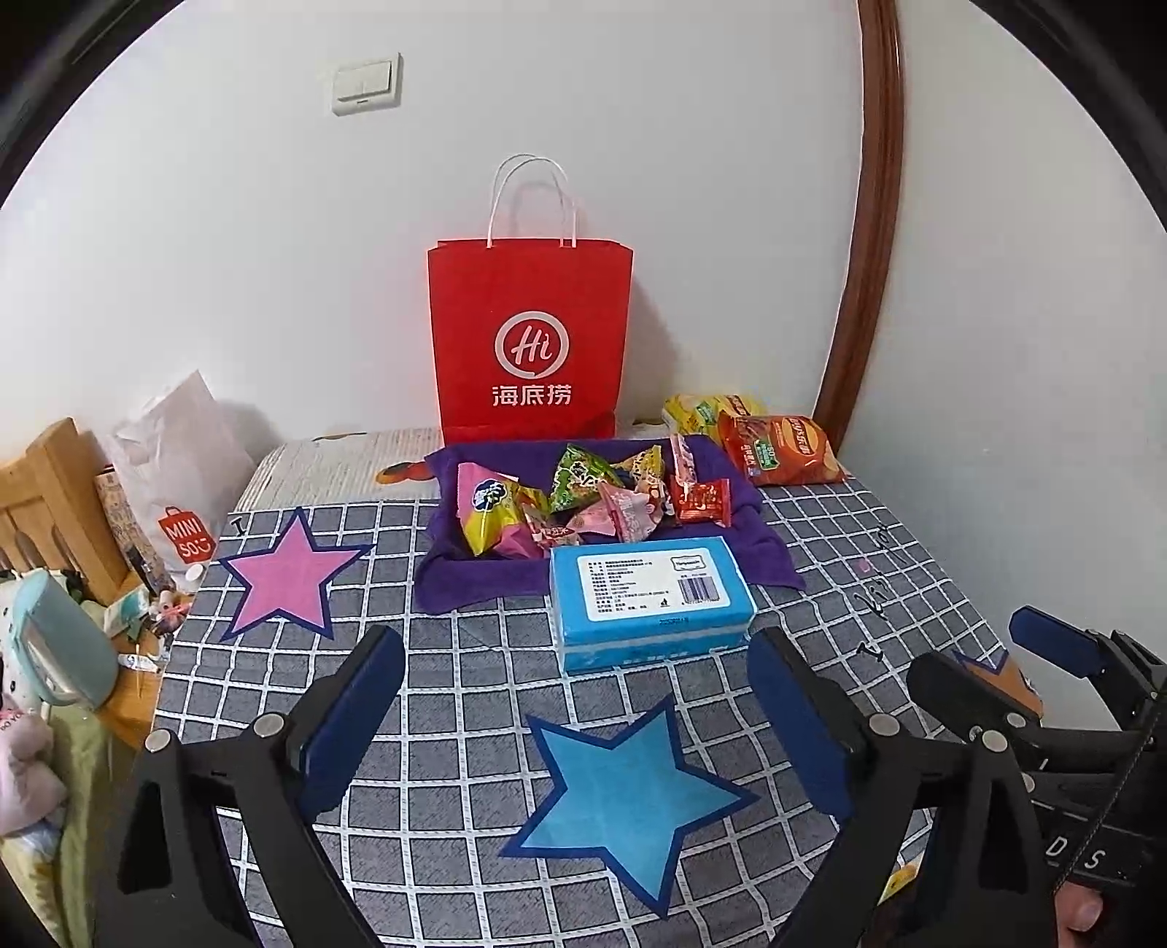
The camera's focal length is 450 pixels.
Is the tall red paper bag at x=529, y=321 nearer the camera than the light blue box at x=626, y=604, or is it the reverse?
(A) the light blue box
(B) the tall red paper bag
(A) the light blue box

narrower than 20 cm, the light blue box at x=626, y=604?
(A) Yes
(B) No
(A) Yes

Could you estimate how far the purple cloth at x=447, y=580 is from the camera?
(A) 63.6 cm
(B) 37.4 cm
(B) 37.4 cm

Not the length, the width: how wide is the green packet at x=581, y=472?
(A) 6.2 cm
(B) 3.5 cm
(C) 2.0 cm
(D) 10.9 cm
(A) 6.2 cm

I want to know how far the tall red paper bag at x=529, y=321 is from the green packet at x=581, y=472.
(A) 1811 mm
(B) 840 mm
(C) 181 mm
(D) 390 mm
(C) 181 mm

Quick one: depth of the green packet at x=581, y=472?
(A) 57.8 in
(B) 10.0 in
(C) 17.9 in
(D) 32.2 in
(C) 17.9 in

